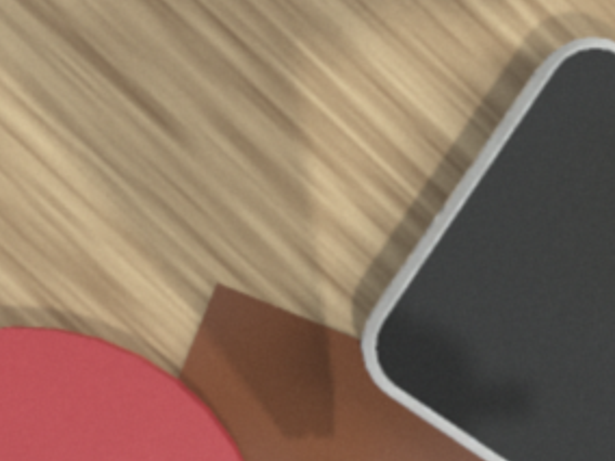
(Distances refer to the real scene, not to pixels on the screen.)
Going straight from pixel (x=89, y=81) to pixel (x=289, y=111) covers 0.036 metres.
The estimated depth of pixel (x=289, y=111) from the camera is 0.168 metres.
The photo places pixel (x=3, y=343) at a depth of 0.164 metres.
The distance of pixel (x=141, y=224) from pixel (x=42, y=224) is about 0.018 metres.
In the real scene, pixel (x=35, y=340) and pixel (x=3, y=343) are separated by 0.006 metres, point to point.
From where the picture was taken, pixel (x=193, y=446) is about 0.164 metres away.
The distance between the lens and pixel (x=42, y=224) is 0.169 metres.
